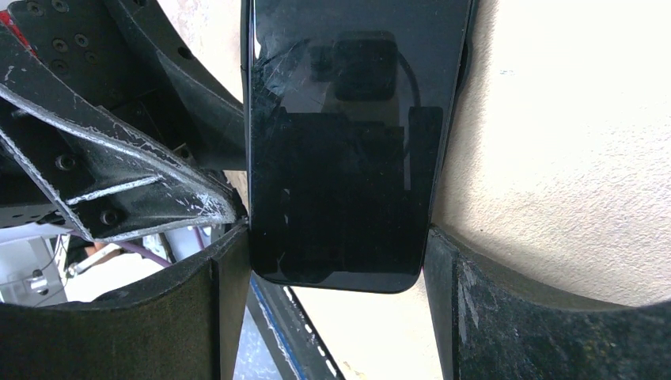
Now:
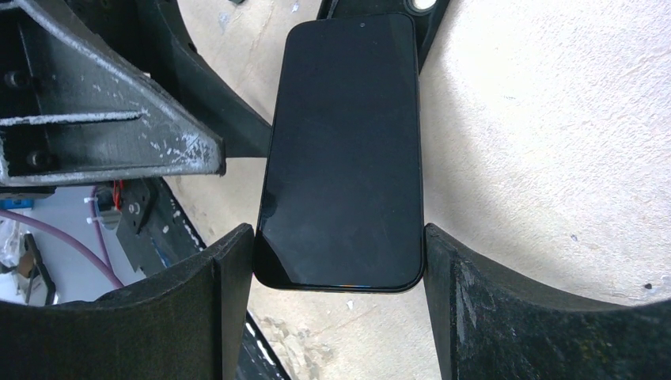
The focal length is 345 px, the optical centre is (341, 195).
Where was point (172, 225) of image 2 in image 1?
hidden
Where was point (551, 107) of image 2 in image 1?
out of view
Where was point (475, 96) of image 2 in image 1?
[647, 112]
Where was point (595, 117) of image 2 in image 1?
out of view
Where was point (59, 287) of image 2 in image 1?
hidden
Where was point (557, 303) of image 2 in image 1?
on the gripper
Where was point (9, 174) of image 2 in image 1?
moved
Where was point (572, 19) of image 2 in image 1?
out of view
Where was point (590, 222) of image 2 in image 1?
out of view
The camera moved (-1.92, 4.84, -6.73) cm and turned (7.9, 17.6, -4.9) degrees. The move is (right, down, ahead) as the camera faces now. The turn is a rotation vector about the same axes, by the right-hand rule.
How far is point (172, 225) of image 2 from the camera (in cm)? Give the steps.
In image 1: hidden, so can't triangulate
Depth ≈ 36.1 cm
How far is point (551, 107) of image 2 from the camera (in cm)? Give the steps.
In image 1: out of view, so can't triangulate
Depth ≈ 15.6 cm
